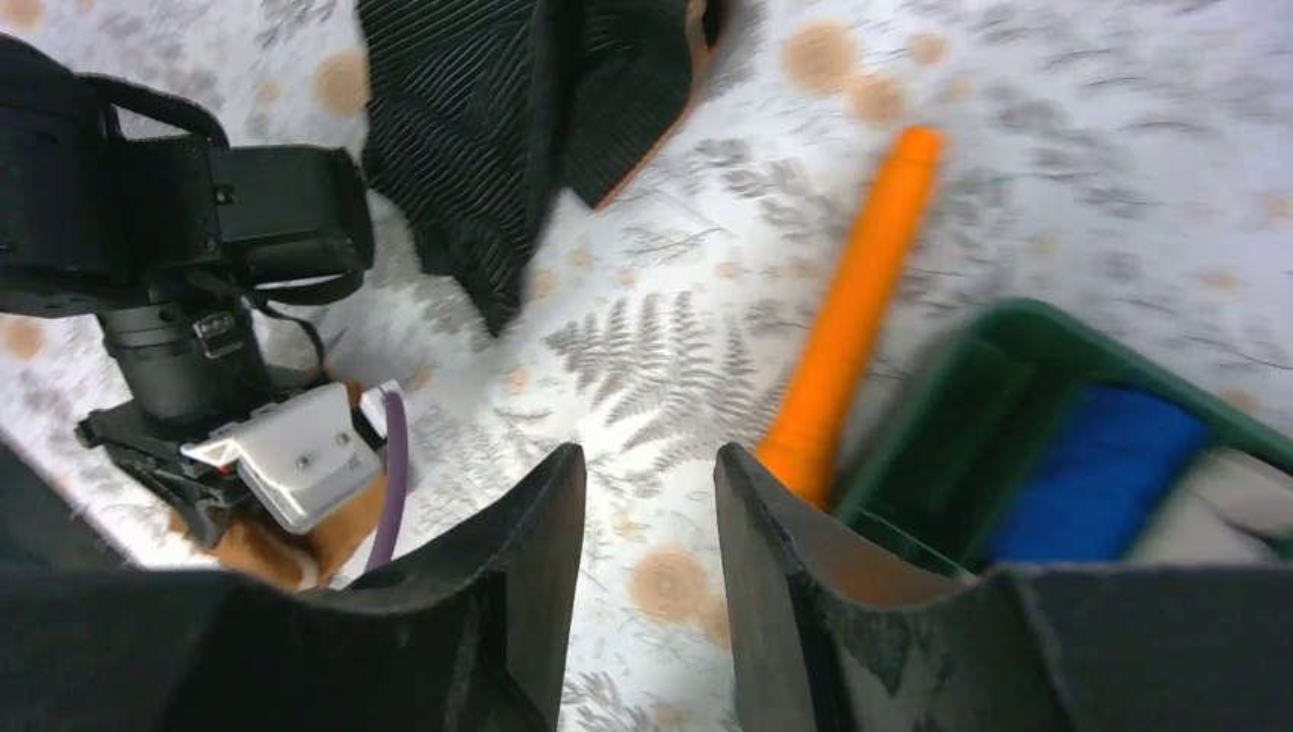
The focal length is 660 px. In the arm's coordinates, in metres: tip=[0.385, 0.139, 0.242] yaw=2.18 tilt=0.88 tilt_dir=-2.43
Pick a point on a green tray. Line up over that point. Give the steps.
Green tray: at (1039, 328)
Spot straight below the gripper: (704, 403)
Offset right in the image ≈ 0.155 m
Offset up in the image ≈ 0.037 m
Image right, in the arm's axes = (cos(yaw), sin(yaw)) = (cos(2.18), sin(2.18)) = (-0.572, 0.820)
Image up, in the arm's axes = (-sin(yaw), cos(yaw)) = (-0.820, -0.572)
Move = offset right · image right + offset up · image up = 0.155 · (-0.572, 0.820) + 0.037 · (-0.820, -0.572) = (-0.119, 0.106) m
New position = tip + move = (0.385, 0.139) + (-0.119, 0.106) = (0.266, 0.245) m
Length of the move = √((-0.119)² + 0.106²) = 0.159 m
Already lined up (within 0.02 m)? 0.159 ≥ 0.02, so no
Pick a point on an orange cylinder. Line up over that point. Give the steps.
Orange cylinder: at (854, 321)
Spot straight below the gripper: (704, 403)
Offset right in the image ≈ 0.079 m
Offset up in the image ≈ 0.044 m
Image right, in the arm's axes = (cos(yaw), sin(yaw)) = (cos(2.18), sin(2.18)) = (-0.572, 0.820)
Image up, in the arm's axes = (-sin(yaw), cos(yaw)) = (-0.820, -0.572)
Move = offset right · image right + offset up · image up = 0.079 · (-0.572, 0.820) + 0.044 · (-0.820, -0.572) = (-0.081, 0.040) m
New position = tip + move = (0.385, 0.139) + (-0.081, 0.040) = (0.304, 0.179) m
Length of the move = √((-0.081)² + 0.040²) = 0.090 m
Already lined up (within 0.02 m)? 0.090 ≥ 0.02, so no
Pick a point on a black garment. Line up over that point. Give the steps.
Black garment: at (520, 107)
Spot straight below the gripper: (704, 403)
Offset right in the image ≈ -0.099 m
Offset up in the image ≈ 0.165 m
Image right, in the arm's axes = (cos(yaw), sin(yaw)) = (cos(2.18), sin(2.18)) = (-0.572, 0.820)
Image up, in the arm's axes = (-sin(yaw), cos(yaw)) = (-0.820, -0.572)
Move = offset right · image right + offset up · image up = -0.099 · (-0.572, 0.820) + 0.165 · (-0.820, -0.572) = (-0.079, -0.176) m
New position = tip + move = (0.385, 0.139) + (-0.079, -0.176) = (0.306, -0.037) m
Length of the move = √((-0.079)² + (-0.176)²) = 0.193 m
Already lined up (within 0.02 m)? 0.193 ≥ 0.02, so no
